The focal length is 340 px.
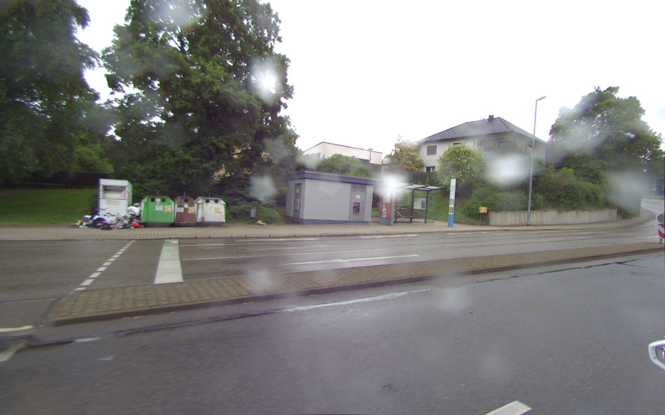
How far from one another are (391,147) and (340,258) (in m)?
40.2

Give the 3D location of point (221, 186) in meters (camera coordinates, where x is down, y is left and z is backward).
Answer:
(-1.63, 8.19, -24.52)

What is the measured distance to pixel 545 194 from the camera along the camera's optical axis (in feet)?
100

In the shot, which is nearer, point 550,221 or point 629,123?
point 550,221

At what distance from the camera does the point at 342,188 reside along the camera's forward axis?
78.1ft

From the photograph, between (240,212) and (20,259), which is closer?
(20,259)

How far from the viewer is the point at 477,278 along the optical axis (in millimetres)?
7303

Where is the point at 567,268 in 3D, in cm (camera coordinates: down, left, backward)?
(143, -587, -862)

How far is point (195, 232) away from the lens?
15570 mm

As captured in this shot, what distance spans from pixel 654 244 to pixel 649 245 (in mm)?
573

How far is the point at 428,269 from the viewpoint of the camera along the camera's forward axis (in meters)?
7.51

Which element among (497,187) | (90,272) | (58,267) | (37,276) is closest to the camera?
(37,276)

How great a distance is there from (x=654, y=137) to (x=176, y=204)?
4791 centimetres

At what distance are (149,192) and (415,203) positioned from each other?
18.3 meters

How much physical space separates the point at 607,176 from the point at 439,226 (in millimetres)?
25193

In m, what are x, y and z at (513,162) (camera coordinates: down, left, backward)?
(-4.40, -17.31, -33.06)

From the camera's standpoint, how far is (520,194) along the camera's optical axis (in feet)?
94.6

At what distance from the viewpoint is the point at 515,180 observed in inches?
1151

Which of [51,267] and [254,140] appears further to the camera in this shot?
[254,140]

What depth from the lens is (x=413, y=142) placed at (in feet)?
158

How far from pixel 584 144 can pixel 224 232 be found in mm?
38284

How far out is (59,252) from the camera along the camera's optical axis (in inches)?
369

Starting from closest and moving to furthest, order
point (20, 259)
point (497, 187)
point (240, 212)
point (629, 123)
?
point (20, 259)
point (240, 212)
point (497, 187)
point (629, 123)
